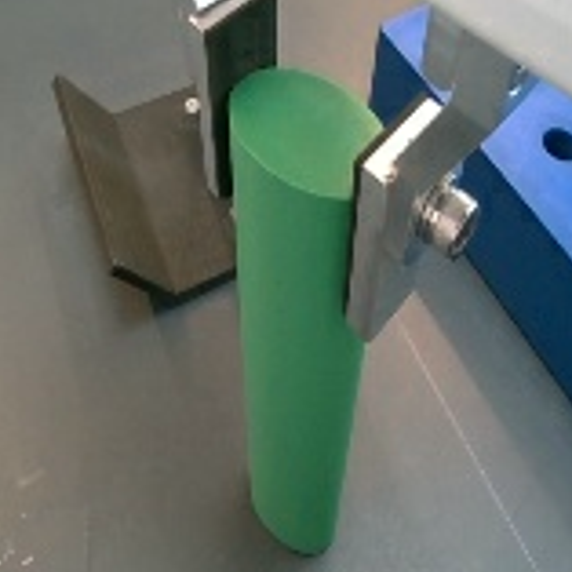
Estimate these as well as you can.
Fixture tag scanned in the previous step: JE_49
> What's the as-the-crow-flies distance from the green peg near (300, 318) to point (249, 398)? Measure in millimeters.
49 mm
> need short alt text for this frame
A two-jaw gripper around a tall green peg, with a blue block and a dark angled piece nearby.
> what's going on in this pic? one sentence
A wrist camera view shows metal gripper jaws on either side of an upright green peg on a grey surface, with a dark brown angled part on the left and a blue block with a hole on the right.
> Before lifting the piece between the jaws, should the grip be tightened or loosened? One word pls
Tightened
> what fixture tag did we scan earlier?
The fixture tag scanned was JE_49.
